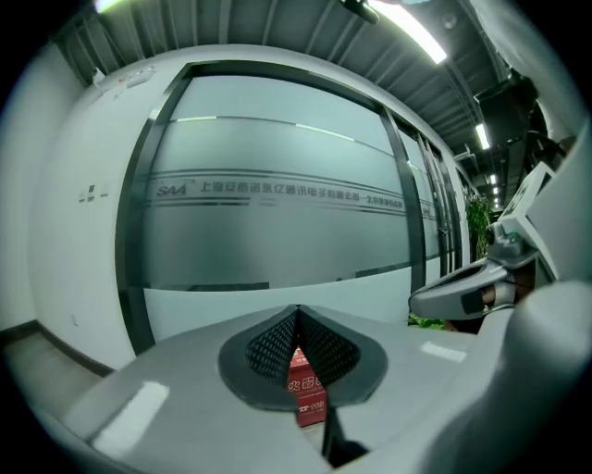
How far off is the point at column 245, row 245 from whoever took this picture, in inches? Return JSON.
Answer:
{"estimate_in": 26.5}
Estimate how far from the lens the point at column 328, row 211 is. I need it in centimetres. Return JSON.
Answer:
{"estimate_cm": 83.3}
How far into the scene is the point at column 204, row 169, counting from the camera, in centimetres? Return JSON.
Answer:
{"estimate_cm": 64.4}
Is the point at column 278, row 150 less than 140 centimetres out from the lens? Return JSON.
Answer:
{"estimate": true}
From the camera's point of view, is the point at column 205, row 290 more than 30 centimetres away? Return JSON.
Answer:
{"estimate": true}
